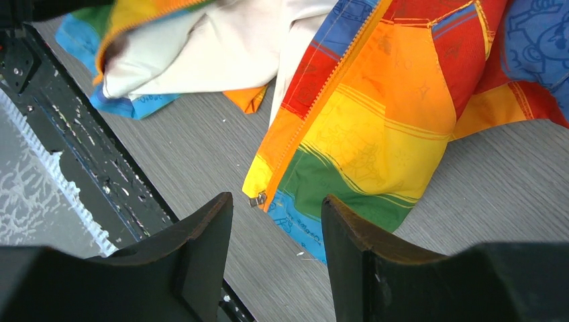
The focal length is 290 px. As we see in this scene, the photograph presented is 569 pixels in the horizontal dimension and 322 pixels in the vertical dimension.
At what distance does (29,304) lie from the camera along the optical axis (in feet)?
0.110

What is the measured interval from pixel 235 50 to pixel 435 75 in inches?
6.78

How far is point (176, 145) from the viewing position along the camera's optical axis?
33.6 centimetres

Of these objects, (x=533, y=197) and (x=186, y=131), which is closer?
(x=533, y=197)

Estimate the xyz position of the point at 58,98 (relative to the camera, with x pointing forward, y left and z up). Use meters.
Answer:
(0.404, 0.314, 0.093)

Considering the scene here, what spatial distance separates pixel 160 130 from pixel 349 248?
30.9 centimetres

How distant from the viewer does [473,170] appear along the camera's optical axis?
23.0 cm

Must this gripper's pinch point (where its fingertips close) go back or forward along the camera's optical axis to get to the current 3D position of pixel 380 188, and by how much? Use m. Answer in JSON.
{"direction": "forward", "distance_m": 0.049}

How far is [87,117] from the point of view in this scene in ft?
1.268

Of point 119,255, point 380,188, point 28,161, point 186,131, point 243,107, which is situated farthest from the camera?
point 28,161

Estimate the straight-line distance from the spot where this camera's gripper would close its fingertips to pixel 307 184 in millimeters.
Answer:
96

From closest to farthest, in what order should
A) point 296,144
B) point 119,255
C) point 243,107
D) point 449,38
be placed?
1. point 119,255
2. point 449,38
3. point 296,144
4. point 243,107

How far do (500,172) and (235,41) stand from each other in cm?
24.5

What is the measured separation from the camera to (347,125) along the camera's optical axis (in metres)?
0.223

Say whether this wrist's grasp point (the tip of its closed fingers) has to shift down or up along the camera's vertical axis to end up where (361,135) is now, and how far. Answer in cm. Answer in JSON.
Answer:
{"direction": "up", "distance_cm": 4.0}

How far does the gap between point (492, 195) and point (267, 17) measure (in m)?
0.234

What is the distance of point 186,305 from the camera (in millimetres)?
77

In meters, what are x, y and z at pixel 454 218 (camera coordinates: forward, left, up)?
(0.239, -0.144, -0.045)

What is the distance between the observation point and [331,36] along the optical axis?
21.7 cm

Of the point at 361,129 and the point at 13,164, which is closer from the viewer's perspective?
the point at 361,129

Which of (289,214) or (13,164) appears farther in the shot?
(13,164)

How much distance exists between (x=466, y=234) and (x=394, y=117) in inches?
5.11

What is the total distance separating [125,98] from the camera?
0.329 m

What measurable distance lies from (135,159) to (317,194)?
0.248 metres

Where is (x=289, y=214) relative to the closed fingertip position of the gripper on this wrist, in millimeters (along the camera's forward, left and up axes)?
(120, -11, -28)

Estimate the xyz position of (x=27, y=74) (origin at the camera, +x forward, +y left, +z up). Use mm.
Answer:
(409, 360, 129)

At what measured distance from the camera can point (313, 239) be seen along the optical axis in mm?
260
